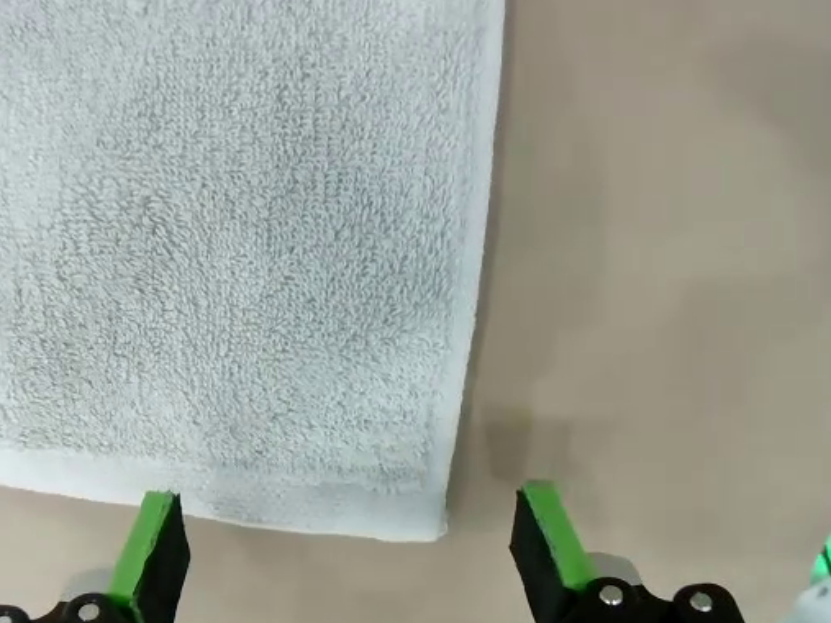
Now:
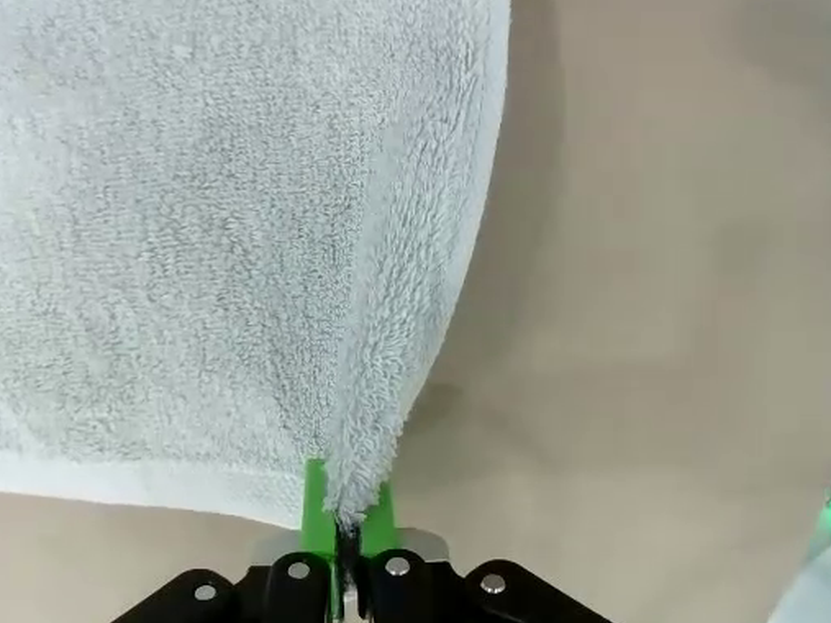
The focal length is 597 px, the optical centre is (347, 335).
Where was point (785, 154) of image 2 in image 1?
[818, 176]
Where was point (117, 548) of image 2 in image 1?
[51, 549]
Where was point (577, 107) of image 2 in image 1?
[595, 99]
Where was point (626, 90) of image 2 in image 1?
[651, 86]
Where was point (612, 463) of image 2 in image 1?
[597, 503]
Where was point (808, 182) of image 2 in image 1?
out of view
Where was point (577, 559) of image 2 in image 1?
hidden
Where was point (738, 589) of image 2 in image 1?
out of view
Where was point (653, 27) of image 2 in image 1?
[686, 18]
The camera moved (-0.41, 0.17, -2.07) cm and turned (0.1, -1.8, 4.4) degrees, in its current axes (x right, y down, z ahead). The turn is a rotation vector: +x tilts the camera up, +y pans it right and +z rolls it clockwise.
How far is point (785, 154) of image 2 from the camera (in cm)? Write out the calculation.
In image 1: (818, 176)
Lens distortion: too large to triangulate
Depth by eye ≈ 13.1 cm
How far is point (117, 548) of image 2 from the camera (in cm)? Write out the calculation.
In image 1: (51, 549)
Lens distortion: too large to triangulate
Depth by eye ≈ 20.4 cm
